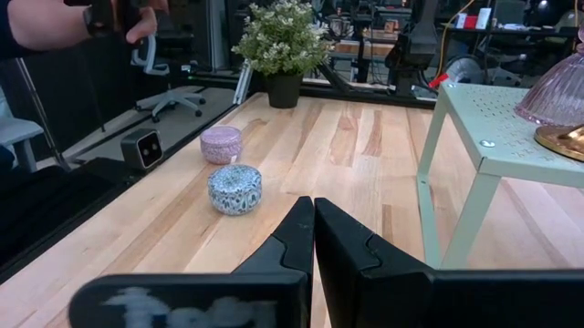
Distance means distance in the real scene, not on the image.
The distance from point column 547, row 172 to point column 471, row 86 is 20.6 cm.
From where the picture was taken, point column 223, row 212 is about 34.1 cm away.
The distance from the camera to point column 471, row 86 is 35.8 cm.
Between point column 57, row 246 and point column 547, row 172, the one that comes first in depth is point column 547, row 172.
